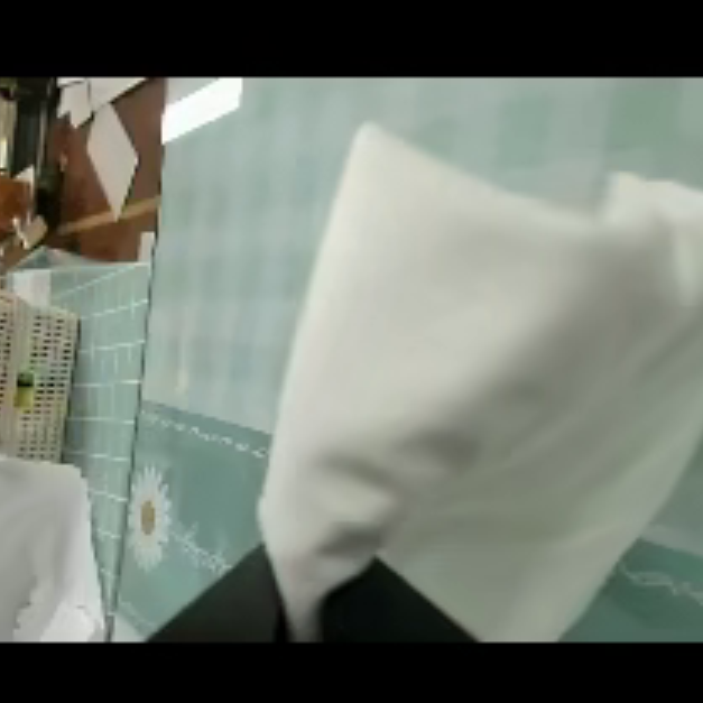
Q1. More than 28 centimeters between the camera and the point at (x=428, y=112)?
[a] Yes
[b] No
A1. [a]

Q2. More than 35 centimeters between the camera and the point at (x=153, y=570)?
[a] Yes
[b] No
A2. [a]

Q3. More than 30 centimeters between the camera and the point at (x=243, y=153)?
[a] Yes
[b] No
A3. [a]

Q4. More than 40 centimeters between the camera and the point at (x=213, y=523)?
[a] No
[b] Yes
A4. [b]

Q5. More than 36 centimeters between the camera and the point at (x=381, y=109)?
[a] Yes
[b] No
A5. [a]

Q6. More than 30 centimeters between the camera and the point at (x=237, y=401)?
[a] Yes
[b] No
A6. [a]

